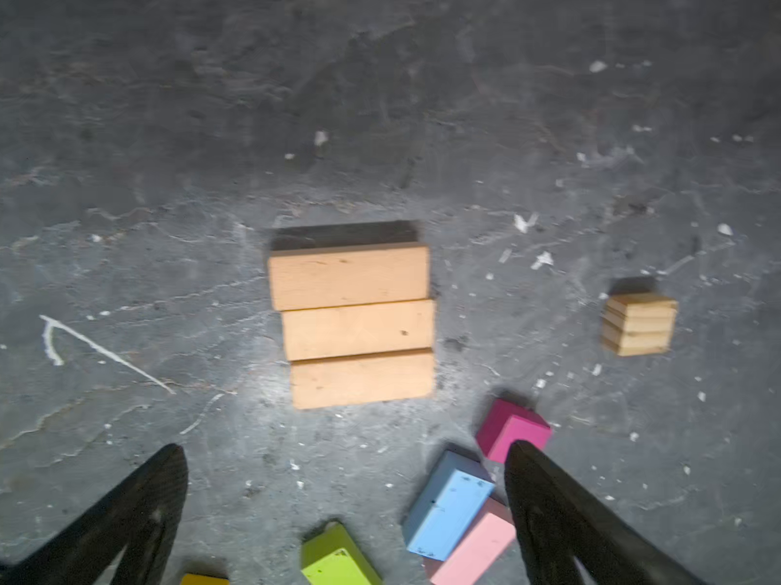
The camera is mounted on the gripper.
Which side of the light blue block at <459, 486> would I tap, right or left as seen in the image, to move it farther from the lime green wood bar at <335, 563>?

left

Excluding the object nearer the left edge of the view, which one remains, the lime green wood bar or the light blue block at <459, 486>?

the light blue block

